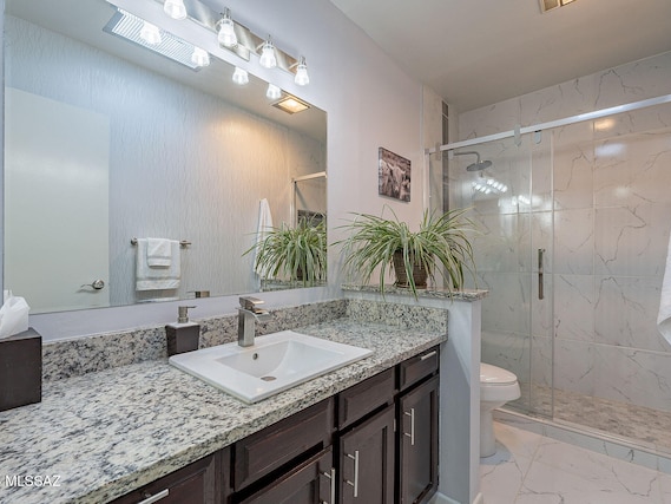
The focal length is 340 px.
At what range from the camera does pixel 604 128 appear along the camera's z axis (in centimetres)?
260

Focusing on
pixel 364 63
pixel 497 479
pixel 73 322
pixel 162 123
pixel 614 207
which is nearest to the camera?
pixel 73 322

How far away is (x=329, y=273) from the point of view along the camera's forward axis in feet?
6.08

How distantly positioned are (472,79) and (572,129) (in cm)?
91

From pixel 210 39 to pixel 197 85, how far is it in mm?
209

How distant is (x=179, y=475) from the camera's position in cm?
61

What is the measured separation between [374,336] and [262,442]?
774 millimetres

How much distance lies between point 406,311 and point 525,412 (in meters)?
1.47

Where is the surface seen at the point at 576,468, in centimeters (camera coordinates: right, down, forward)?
(133, 119, 185)

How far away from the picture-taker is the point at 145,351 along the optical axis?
42.7 inches

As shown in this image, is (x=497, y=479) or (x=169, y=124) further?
(x=497, y=479)

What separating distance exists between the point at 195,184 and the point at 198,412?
2.79ft

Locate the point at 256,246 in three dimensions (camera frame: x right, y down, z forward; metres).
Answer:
(-0.35, -0.03, 1.50)

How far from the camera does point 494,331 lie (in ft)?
8.59

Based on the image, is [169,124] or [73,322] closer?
[73,322]

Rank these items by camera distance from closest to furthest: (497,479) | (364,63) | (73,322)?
1. (73,322)
2. (497,479)
3. (364,63)

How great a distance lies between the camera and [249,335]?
1251 mm

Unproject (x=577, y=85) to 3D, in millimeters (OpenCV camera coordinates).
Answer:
(1991, -1370, 2765)

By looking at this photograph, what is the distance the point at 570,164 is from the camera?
277 cm

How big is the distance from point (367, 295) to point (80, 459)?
1381mm

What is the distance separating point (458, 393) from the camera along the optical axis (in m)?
1.49

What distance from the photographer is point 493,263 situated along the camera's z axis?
8.60ft

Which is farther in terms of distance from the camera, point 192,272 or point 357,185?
point 357,185
